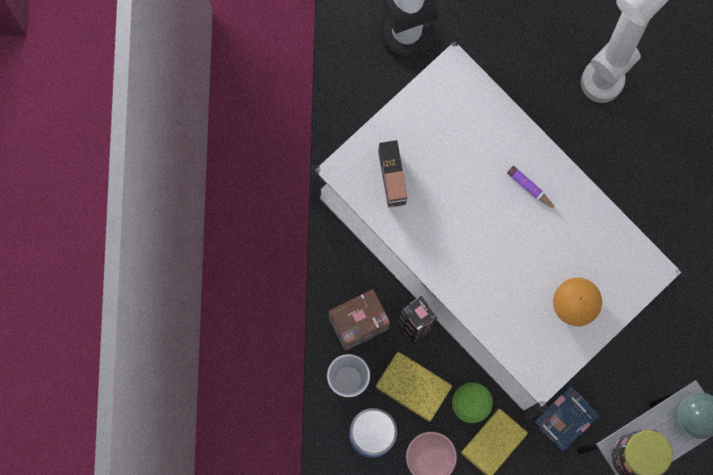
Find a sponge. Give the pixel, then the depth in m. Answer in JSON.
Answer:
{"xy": [494, 442], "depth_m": 2.856}

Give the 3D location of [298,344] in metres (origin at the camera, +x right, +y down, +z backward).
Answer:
(-0.125, 0.231, -3.835)

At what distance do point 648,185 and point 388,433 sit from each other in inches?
24.30

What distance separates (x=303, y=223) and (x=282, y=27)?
0.444m

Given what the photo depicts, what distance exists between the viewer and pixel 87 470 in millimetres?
3786

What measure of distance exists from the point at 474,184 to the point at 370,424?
411 millimetres

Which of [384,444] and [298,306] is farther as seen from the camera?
[298,306]

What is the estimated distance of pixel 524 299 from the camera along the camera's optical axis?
271.7cm

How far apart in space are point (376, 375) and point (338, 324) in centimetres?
15.2

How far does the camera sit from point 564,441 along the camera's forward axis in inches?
112.90

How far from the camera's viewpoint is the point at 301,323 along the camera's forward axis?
3.843 meters

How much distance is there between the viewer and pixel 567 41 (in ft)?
9.843

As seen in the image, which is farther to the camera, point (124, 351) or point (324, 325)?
point (324, 325)

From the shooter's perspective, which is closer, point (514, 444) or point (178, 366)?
point (514, 444)

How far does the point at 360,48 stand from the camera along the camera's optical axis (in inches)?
117.84

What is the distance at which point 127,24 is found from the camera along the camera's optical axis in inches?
96.55

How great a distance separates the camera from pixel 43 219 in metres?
3.871

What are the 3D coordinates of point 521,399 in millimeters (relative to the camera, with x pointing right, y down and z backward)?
(268, 265, -2892)
